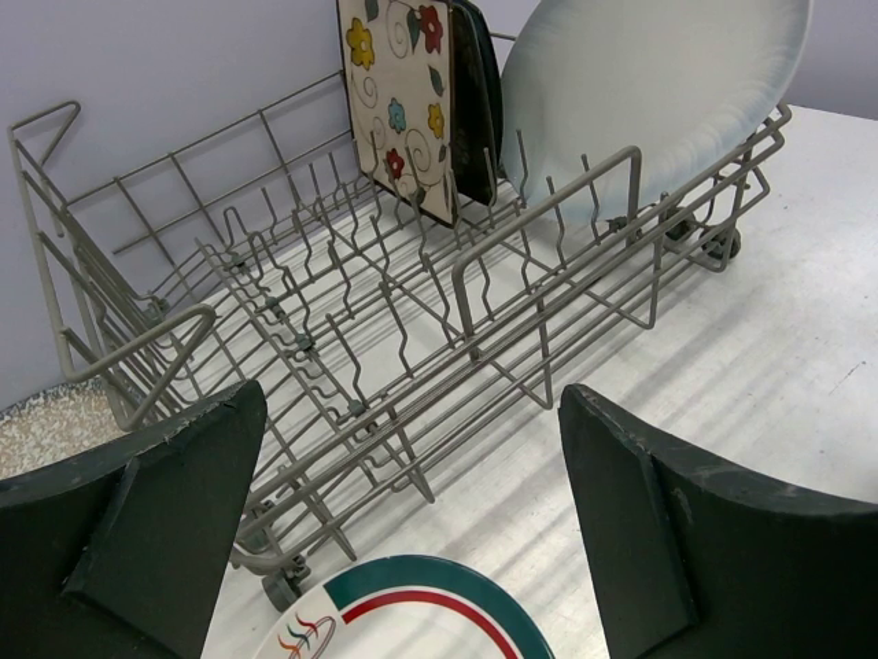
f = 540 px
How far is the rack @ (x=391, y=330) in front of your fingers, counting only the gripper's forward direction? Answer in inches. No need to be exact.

10

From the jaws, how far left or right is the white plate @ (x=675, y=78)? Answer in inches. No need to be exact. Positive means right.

7

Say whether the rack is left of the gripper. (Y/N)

Y

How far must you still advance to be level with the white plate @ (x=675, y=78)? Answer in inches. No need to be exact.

13

